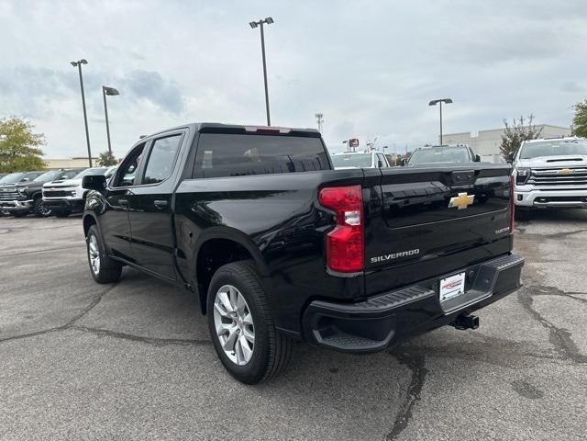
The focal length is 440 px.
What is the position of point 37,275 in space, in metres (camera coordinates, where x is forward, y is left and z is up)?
(6.66, 3.91, -0.83)

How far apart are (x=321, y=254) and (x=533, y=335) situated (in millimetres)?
2384

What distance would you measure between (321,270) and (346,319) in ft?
0.95

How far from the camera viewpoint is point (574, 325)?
3826 mm

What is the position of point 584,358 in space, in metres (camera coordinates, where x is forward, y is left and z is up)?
(3.20, -2.14, -1.01)

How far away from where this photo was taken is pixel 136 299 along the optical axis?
513 cm

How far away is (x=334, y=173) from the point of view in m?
2.34

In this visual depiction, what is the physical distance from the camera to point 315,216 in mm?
2389

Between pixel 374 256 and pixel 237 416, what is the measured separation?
4.23ft

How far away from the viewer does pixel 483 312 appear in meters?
4.23

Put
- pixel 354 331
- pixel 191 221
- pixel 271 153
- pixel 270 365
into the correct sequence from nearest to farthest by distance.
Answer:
pixel 354 331 < pixel 270 365 < pixel 191 221 < pixel 271 153

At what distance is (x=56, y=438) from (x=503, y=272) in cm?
301

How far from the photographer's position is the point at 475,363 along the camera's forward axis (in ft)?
10.5

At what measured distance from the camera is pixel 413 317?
8.06 ft

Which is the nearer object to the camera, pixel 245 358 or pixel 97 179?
pixel 245 358

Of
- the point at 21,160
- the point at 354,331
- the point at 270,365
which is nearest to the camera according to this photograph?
the point at 354,331

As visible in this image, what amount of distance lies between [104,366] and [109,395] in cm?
50

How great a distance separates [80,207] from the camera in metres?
15.6

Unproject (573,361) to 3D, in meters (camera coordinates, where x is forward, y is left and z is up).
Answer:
(3.17, -2.03, -1.02)

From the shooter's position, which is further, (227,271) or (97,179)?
(97,179)

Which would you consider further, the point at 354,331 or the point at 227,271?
the point at 227,271

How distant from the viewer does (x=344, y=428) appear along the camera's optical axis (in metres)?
2.51

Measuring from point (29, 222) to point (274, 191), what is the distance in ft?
53.2
